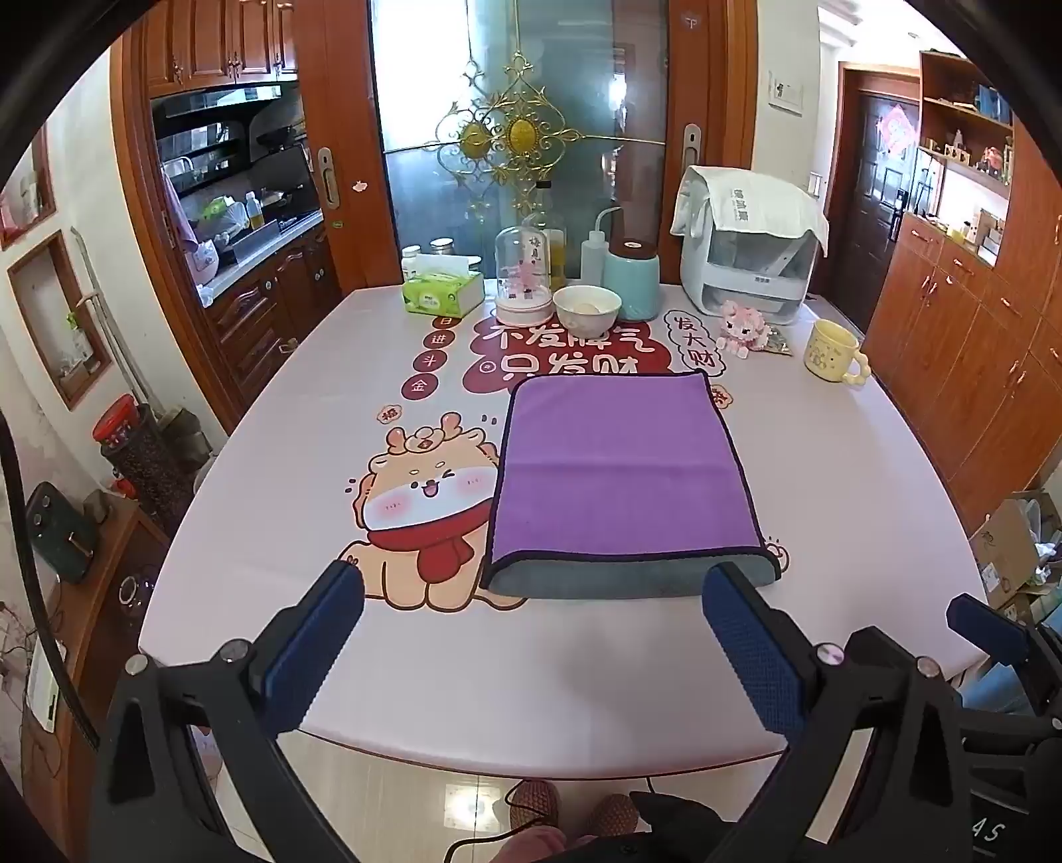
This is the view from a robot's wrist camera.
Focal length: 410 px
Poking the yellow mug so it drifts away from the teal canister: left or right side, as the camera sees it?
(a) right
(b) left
b
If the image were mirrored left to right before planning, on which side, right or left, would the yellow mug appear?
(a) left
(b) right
a
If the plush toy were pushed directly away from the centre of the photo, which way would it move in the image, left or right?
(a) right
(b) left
a
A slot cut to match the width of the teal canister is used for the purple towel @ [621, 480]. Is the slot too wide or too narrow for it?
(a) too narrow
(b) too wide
a
